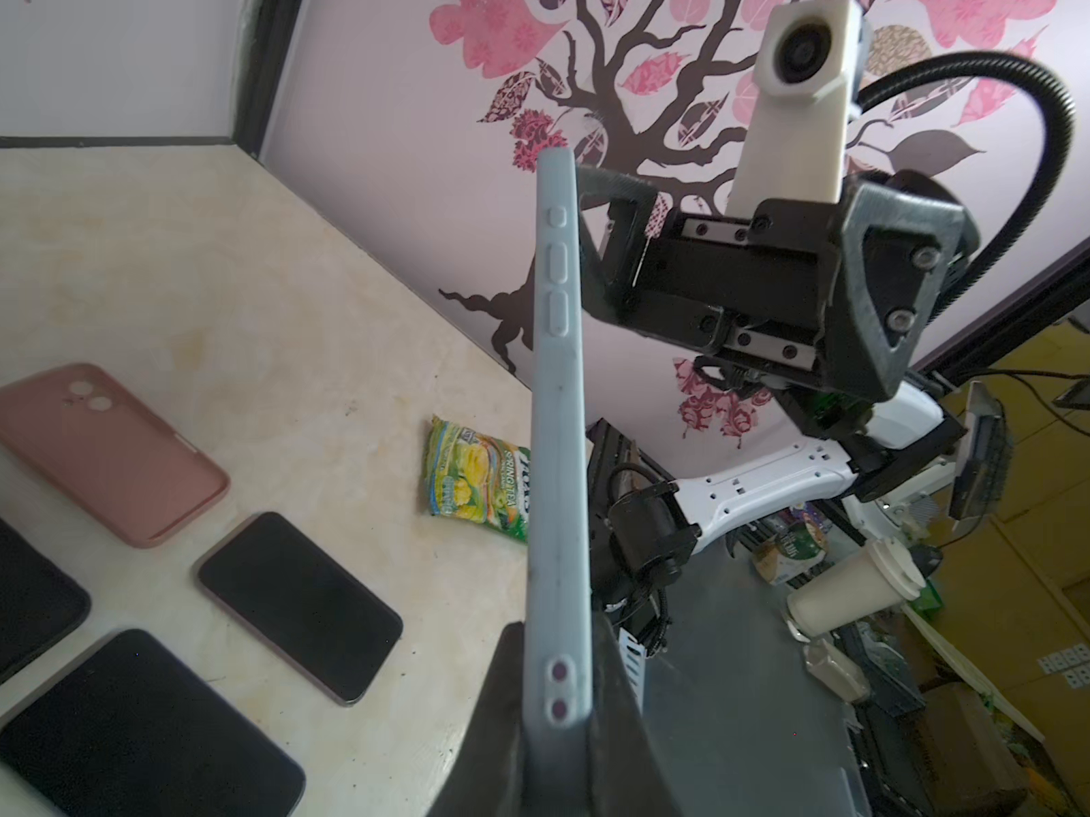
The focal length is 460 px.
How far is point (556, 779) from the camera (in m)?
0.063
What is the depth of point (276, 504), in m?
0.390
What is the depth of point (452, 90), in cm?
65.2
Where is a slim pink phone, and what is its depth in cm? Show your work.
Pixel: (67, 418)
Edge pixels: (20, 381), (191, 518)
Size in the image = sqrt((191 - 20)^2 + (518 - 381)^2) = 219 px
Real size: about 15.4 cm
Depth = focal length * real size / size in the image = 460 * 15.4 / 219 = 32.3 cm
